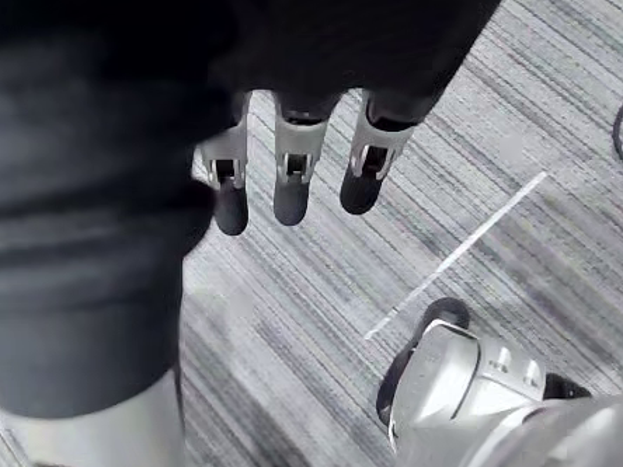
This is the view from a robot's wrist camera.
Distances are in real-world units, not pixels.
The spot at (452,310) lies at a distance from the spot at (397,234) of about 121mm.
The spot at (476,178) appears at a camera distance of 567mm.
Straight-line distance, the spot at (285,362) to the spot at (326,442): 121mm.
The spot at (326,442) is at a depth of 548mm.
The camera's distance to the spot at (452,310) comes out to 526mm.
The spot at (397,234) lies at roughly 575mm from the camera.
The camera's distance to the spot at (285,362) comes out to 578mm.
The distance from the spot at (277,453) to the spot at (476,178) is 457mm.
